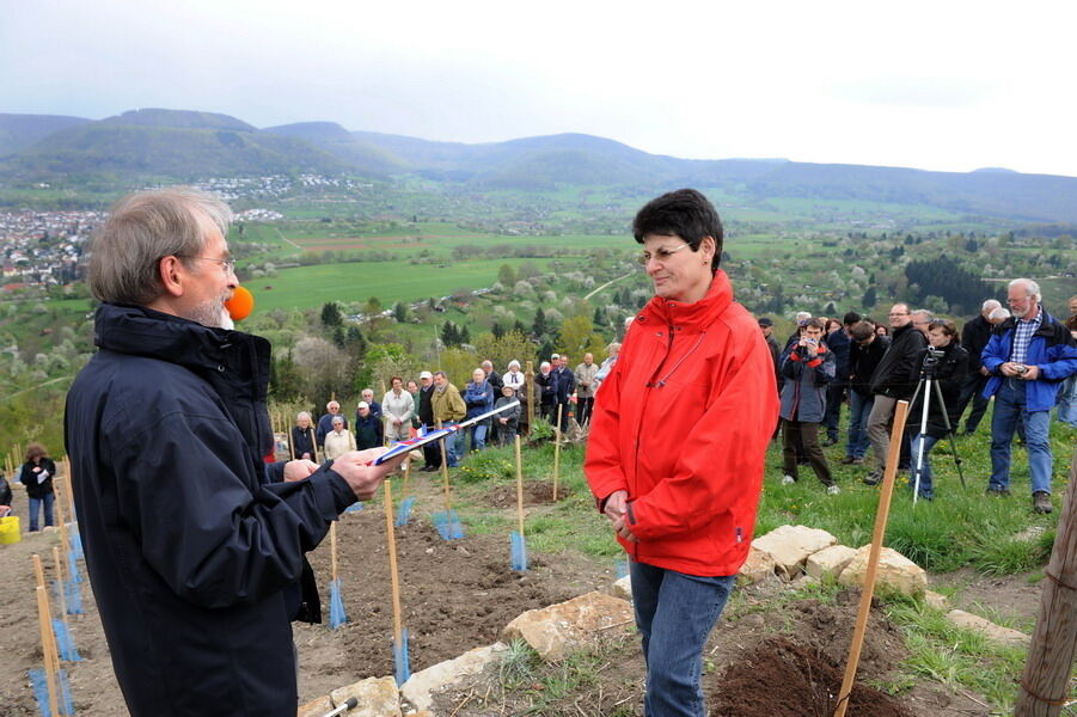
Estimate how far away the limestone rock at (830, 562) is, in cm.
412.3
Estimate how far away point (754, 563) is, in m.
4.05
